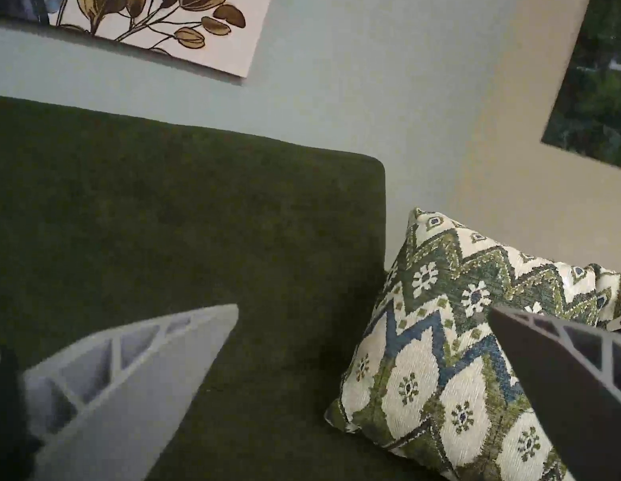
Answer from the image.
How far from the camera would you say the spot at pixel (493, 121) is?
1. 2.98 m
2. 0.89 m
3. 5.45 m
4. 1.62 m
4.
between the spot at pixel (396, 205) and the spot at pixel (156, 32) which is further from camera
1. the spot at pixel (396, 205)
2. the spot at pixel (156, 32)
1.
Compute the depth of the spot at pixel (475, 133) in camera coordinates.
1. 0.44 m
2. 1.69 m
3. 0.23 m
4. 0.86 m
2.
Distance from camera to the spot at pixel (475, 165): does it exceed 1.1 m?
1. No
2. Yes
2.
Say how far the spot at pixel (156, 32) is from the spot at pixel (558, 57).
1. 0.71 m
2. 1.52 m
2.
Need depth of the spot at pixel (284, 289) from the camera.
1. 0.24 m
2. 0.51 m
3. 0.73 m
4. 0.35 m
3.
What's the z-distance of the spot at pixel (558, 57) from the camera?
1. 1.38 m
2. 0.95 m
1.
